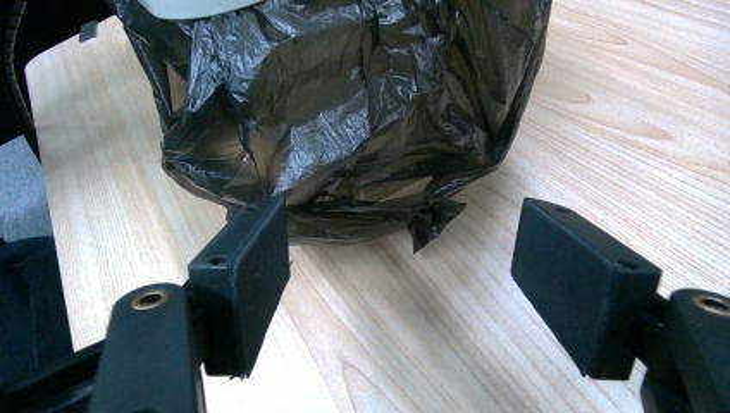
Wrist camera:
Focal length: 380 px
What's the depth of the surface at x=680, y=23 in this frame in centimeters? 26.5 cm.
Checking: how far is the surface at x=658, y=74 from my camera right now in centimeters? 24.4 cm.
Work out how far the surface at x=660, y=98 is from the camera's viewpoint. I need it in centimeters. 23.3 cm.
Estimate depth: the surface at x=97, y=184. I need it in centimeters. 30.5 cm.
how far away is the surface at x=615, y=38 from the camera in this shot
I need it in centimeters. 27.0 cm.
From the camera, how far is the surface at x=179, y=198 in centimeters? 27.5 cm.
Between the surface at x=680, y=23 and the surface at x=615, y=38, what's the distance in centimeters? 4.4 cm.
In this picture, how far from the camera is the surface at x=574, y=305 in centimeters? 8.0 cm.
